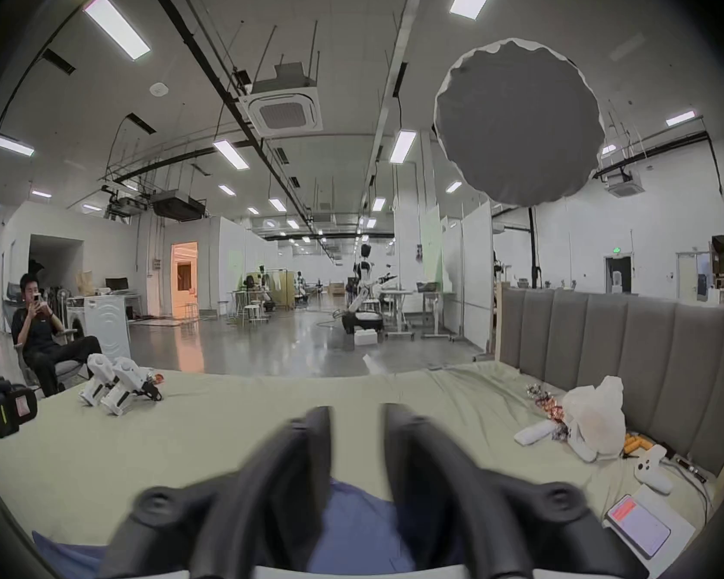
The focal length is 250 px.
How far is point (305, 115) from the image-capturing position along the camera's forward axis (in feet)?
9.27

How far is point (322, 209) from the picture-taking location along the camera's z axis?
26.006ft

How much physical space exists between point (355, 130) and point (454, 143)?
5.56 metres

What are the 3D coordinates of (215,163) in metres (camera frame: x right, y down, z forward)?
(-4.015, -3.525, 5.426)

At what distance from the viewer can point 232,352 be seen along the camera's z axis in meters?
3.07

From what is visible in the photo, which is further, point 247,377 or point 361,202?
point 361,202

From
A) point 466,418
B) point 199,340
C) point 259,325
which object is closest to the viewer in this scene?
point 466,418

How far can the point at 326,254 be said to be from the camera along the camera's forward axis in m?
7.33

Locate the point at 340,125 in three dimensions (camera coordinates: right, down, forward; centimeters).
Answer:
(-52.8, -406.0, 521.8)

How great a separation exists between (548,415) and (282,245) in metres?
7.55

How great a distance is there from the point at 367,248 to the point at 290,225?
4.21 meters

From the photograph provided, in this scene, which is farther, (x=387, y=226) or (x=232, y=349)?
(x=387, y=226)

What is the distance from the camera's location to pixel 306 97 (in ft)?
8.05

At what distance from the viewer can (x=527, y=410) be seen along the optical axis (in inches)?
22.27

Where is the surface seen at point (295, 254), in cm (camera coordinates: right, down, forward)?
(-200.7, -108.2, 726.4)

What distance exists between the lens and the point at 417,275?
19.153 ft

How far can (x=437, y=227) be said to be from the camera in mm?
3794

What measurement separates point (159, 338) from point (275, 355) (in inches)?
109.92

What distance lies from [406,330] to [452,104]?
3665 millimetres

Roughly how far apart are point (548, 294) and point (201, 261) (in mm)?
7561

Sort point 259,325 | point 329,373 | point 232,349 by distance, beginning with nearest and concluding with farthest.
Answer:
point 329,373 < point 232,349 < point 259,325

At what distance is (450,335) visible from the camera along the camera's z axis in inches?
141.52

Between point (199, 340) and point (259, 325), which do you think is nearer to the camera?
point (199, 340)
